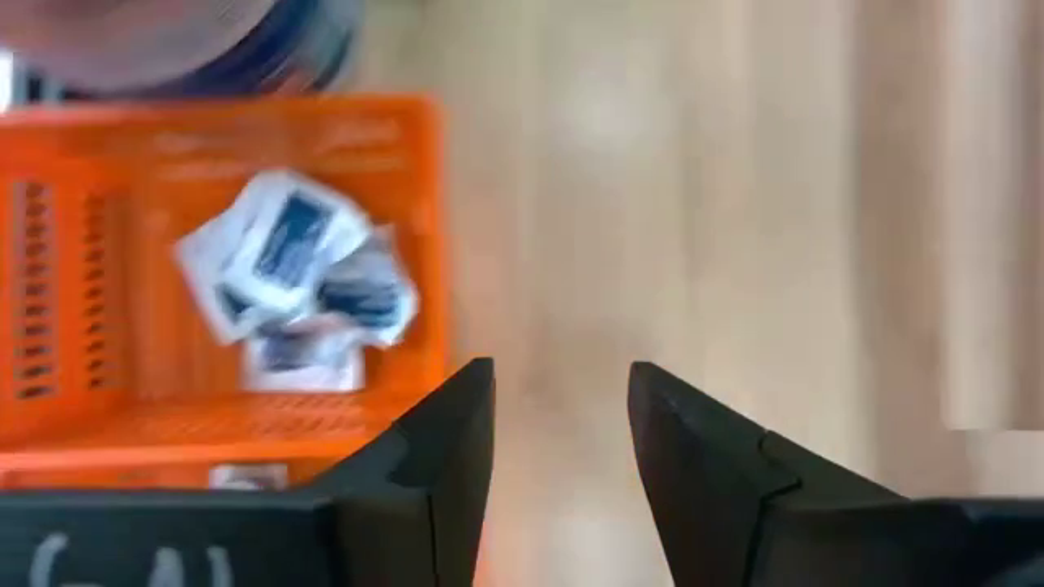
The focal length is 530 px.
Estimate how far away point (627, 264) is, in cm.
21.9
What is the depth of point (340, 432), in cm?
16.5
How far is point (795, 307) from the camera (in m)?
0.22
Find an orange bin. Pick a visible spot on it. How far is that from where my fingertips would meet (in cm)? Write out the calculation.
Where the fingertips would meet: at (574, 390), depth: about 11.0 cm
Orange bin: at (128, 410), depth: about 19.7 cm
Forward = object depth - fingertip depth = 19.7 - 11.0 = 8.7 cm
Right of the fingertips: about -16.0 cm
Down from the fingertips: about 2.3 cm
Distance = sqrt(forward^2 + right^2 + down^2) = sqrt(8.7^2 + (-16.0)^2 + 2.3^2) = 18.4 cm
